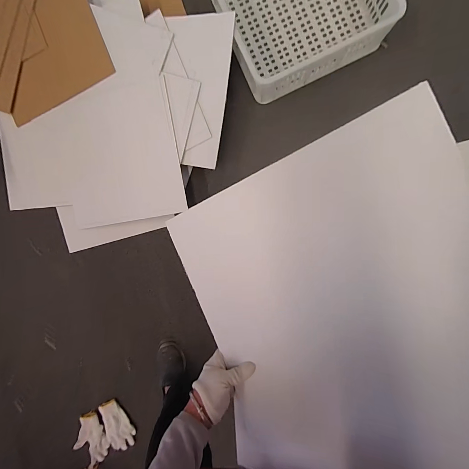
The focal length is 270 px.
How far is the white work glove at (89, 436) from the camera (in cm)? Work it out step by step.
Opposite edges: (80, 416), (97, 467)
Physical size: about 19.0 cm
Apparent size = sqrt((97 - 80)^2 + (467 - 416)^2) = 54 px
Depth = focal length * physical size / apparent size = 270 * 19.0 / 54 = 95.0 cm
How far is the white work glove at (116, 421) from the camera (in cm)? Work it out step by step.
Opposite edges: (102, 403), (127, 448)
Physical size: about 18.3 cm
Apparent size = sqrt((127 - 102)^2 + (448 - 403)^2) = 51 px
Depth = focal length * physical size / apparent size = 270 * 18.3 / 51 = 96.9 cm
